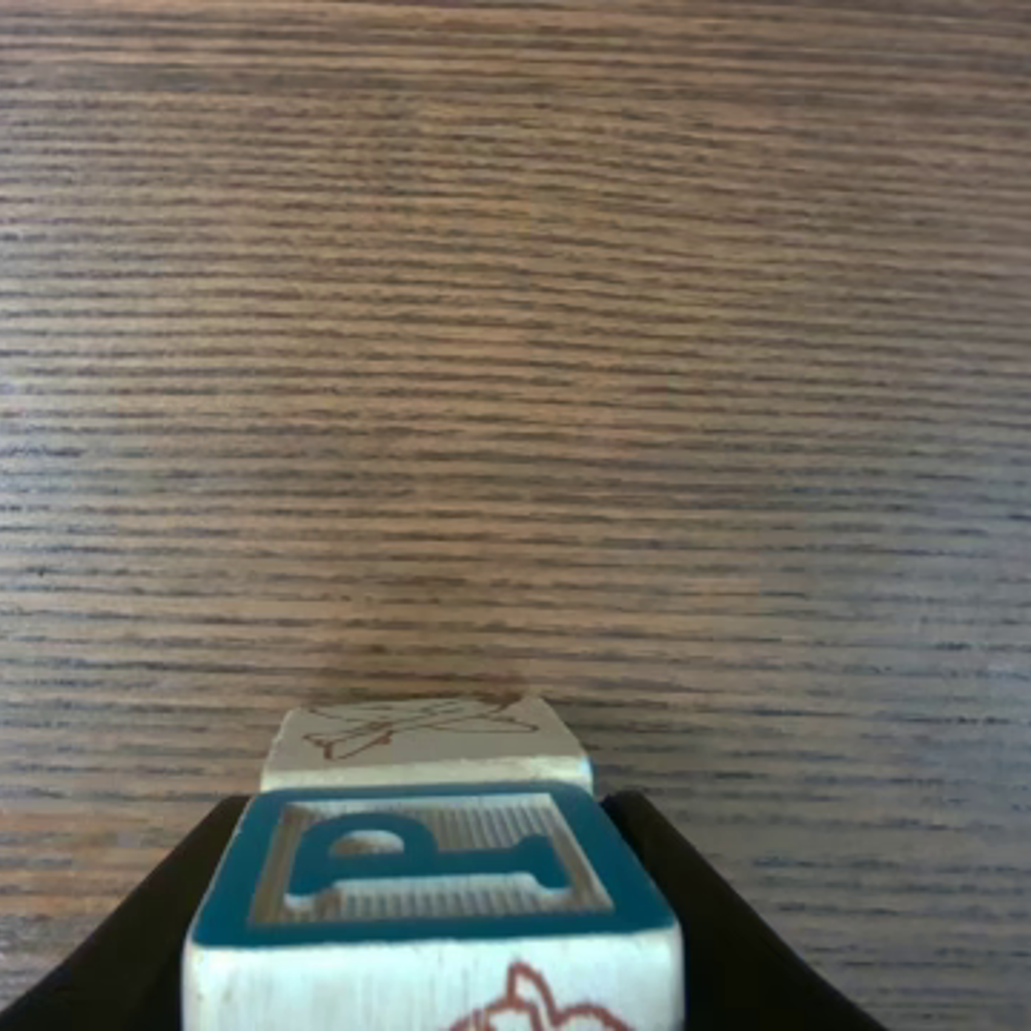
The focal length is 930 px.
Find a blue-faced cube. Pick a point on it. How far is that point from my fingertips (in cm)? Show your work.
Where the fingertips would meet: pixel (431, 846), depth ≈ 9.5 cm
Blue-faced cube: pixel (416, 906), depth ≈ 5.9 cm
Forward = object depth - fingertip depth = 5.9 - 9.5 = -3.6 cm
Right of the fingertips ≈ -0.1 cm
Down from the fingertips ≈ -0.9 cm
Total distance = sqrt(forward^2 + right^2 + down^2) = sqrt((-3.6)^2 + (-0.1)^2 + (-0.9)^2) = 3.7 cm
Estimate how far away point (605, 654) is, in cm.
11.5
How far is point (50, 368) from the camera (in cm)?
11.1
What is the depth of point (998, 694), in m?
0.117
